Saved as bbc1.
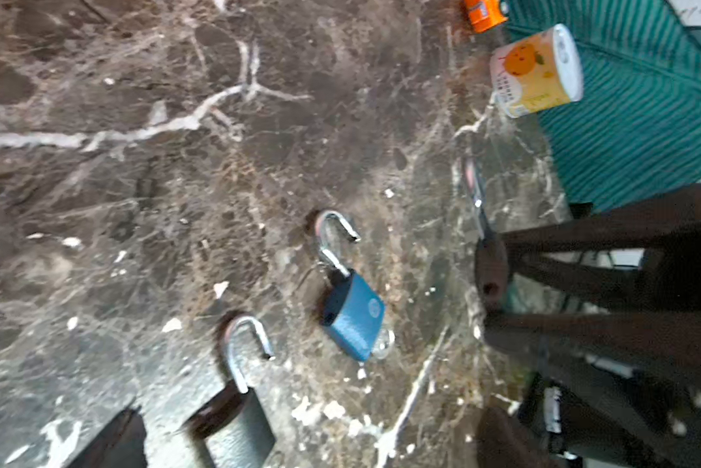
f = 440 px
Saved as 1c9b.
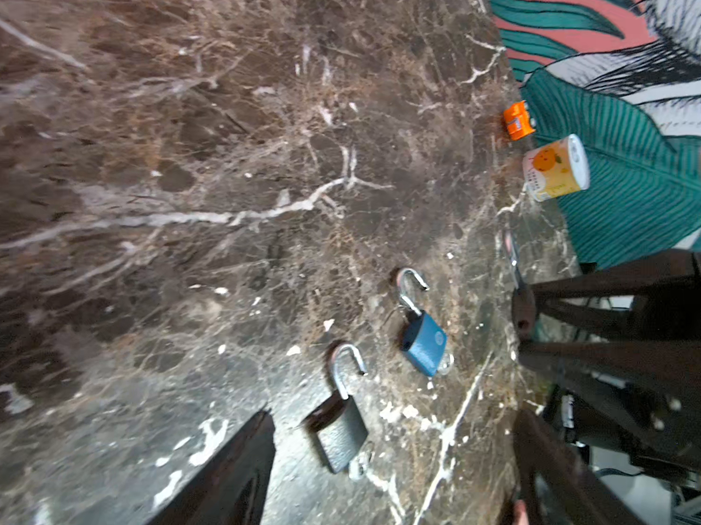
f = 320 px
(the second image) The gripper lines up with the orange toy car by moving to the right.
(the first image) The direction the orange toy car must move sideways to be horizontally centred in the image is left.
